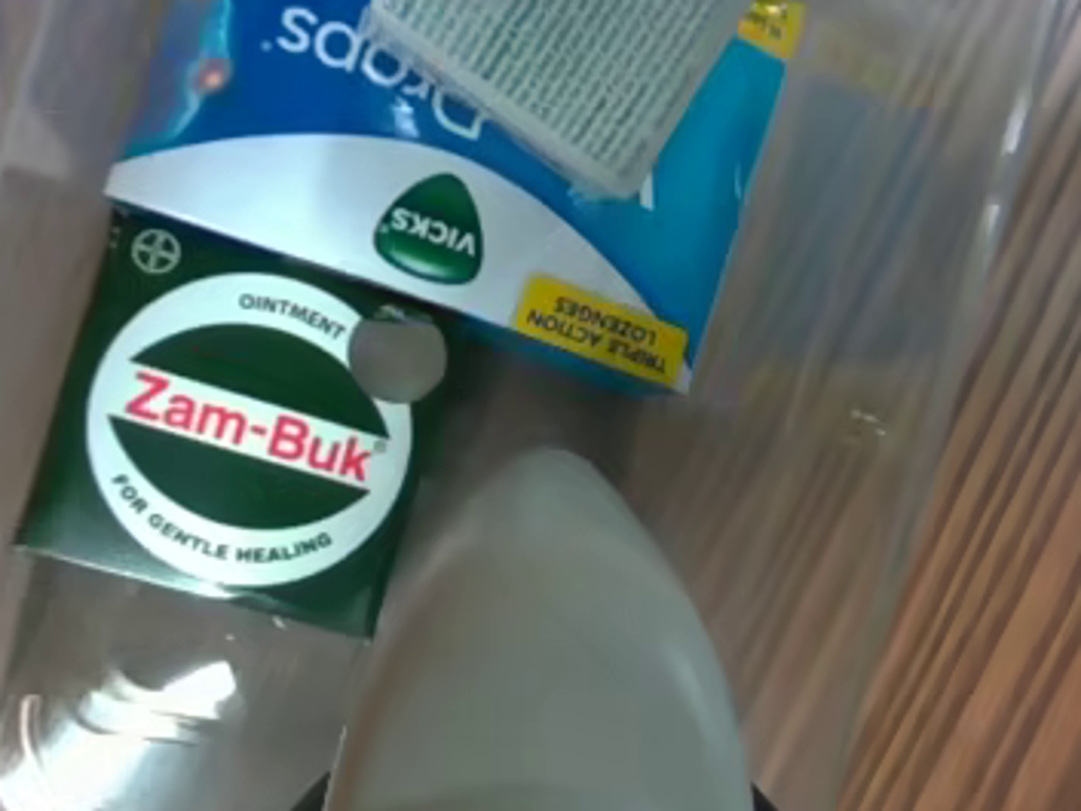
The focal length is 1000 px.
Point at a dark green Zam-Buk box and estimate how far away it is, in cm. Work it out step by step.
Location: (231, 463)
Edges: (69, 376), (416, 477)
Size in the image = √((416 - 69)² + (477 - 376)²) = 361 px
True size ≈ 6.2 cm
Distance = focal length · true size / size in the image = 1000 · 6.2 / 361 = 17.2 cm
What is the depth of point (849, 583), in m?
0.24
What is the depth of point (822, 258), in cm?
23.0
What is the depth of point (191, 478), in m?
0.17
